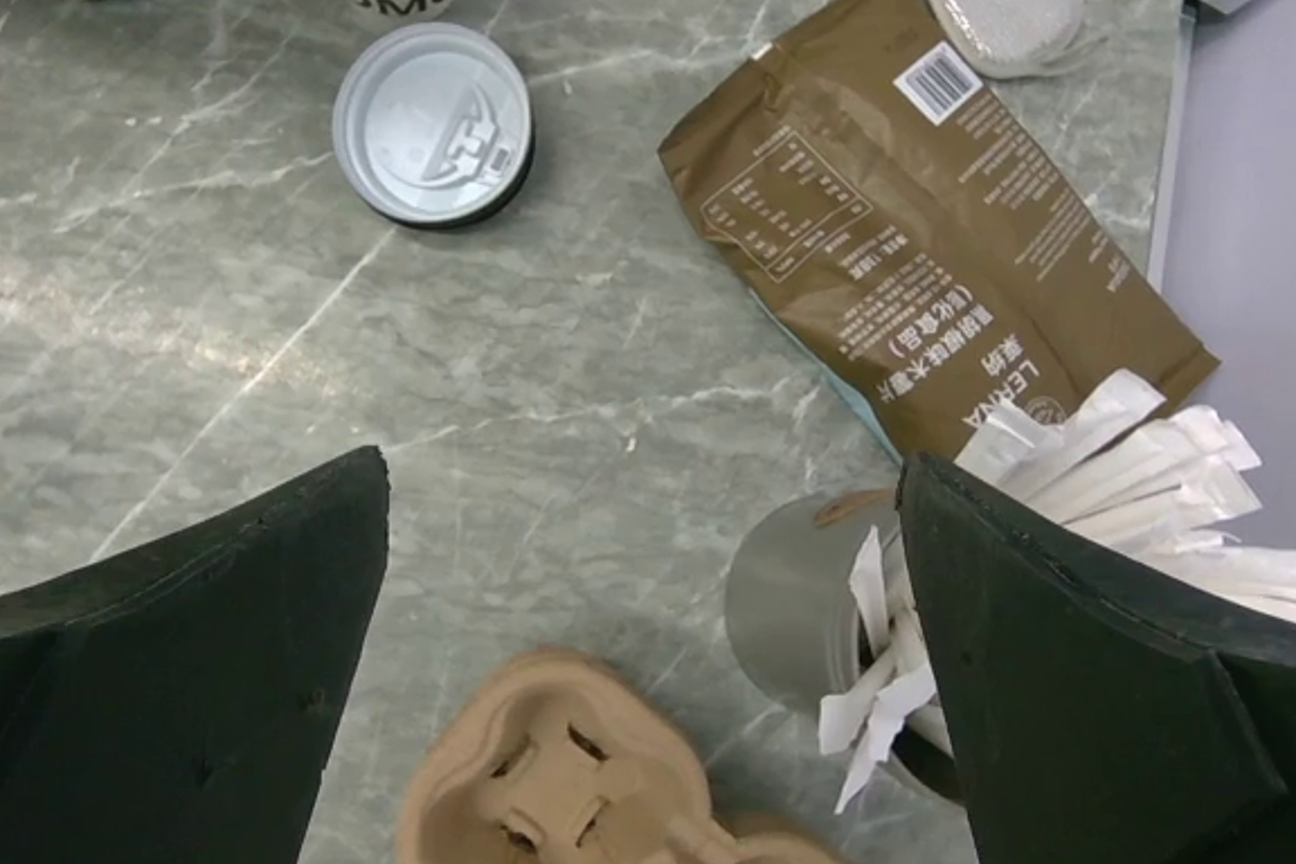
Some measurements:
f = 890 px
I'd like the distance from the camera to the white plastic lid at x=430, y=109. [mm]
It's 413 millimeters away.
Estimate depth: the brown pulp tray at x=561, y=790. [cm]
It's 36.9 centimeters away.
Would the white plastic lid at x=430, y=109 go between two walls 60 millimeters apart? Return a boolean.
false
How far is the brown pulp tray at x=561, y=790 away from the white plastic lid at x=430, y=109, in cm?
Around 30.8 centimeters.
